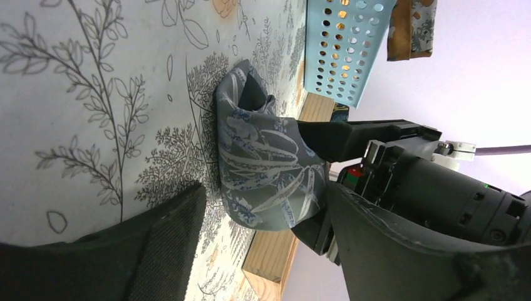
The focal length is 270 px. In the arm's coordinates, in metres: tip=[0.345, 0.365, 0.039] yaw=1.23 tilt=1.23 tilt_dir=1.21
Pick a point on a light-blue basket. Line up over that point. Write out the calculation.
Light-blue basket: pixel (347, 23)
Where the gripper would land: (266, 187)
Gap right in the picture ≈ 0.211 m
Gap up in the picture ≈ -0.004 m
Picture right, in the arm's axes = (cos(yaw), sin(yaw)) = (cos(1.23), sin(1.23)) = (0.334, 0.942)
Picture up, in the arm's axes = (-sin(yaw), cos(yaw)) = (-0.942, 0.334)
Move = gap right × picture right + gap up × picture up = 0.211 × (0.334, 0.942) + (-0.004) × (-0.942, 0.334) = (0.074, 0.197) m
Target = tip + move = (0.345, 0.365) + (0.074, 0.197) = (0.419, 0.562) m
Length of the move = √(0.074² + 0.197²) = 0.210 m
Lined up to begin with (within 0.02 m)? 0.210 ≥ 0.02, so no
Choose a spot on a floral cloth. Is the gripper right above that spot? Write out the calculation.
Floral cloth: pixel (410, 37)
Where the gripper would land: (266, 187)
Gap right in the picture ≈ 0.165 m
Gap up in the picture ≈ 0.015 m
Picture right, in the arm's axes = (cos(yaw), sin(yaw)) = (cos(1.23), sin(1.23)) = (0.334, 0.942)
Picture up, in the arm's axes = (-sin(yaw), cos(yaw)) = (-0.942, 0.334)
Move = gap right × picture right + gap up × picture up = 0.165 × (0.334, 0.942) + 0.015 × (-0.942, 0.334) = (0.041, 0.160) m
Target = tip + move = (0.345, 0.365) + (0.041, 0.160) = (0.386, 0.525) m
Length of the move = √(0.041² + 0.160²) = 0.165 m
Lined up (within 0.02 m)? 0.165 ≥ 0.02, so no
